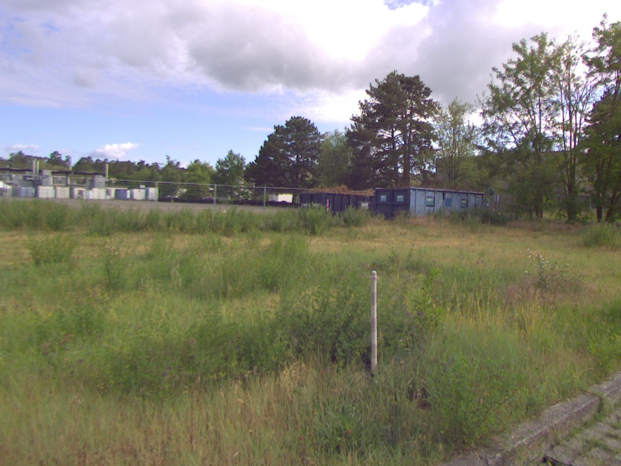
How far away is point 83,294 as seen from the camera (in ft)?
21.7

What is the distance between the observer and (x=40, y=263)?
857 cm

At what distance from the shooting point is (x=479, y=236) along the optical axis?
1768cm

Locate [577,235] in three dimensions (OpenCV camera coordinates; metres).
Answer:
(10.65, 0.13, 18.24)

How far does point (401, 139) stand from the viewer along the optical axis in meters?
61.4

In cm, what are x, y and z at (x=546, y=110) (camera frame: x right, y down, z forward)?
(1361, -675, 2621)

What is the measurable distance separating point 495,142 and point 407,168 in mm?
34052

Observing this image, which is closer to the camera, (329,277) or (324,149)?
(329,277)

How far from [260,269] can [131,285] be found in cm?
174

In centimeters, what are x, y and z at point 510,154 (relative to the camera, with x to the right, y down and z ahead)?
(1018, -384, 2346)

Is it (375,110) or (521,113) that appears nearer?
(521,113)

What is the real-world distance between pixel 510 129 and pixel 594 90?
5421 mm

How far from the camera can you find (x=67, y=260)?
965cm

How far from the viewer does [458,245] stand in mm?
15088

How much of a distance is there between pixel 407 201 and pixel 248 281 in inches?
689

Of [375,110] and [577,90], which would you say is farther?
[375,110]

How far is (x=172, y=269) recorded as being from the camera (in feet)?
25.5

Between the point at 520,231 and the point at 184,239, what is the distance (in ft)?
45.5

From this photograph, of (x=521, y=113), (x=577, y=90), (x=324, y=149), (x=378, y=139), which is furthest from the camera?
(x=324, y=149)

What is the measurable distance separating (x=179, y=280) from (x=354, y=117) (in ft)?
191

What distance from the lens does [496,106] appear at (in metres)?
24.6

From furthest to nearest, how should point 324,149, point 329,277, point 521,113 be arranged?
point 324,149, point 521,113, point 329,277

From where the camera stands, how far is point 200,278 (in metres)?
7.19
